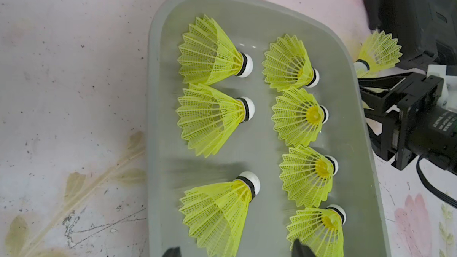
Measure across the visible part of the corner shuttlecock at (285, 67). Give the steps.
Real size ≈ 5.7 cm
Edges: (265, 78), (308, 56)
Size in the image = √((308 - 265)² + (78 - 56)²) = 48 px
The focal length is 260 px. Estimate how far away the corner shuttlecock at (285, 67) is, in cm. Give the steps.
Depth = focal length × real size / size in the image = 260 × 5.7 / 48 = 30.9 cm
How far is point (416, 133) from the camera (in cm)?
28.4
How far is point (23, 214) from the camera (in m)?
0.185
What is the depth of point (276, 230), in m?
0.286
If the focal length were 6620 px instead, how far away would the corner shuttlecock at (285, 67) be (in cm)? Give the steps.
Depth = focal length × real size / size in the image = 6620 × 5.7 / 48 = 786.1 cm
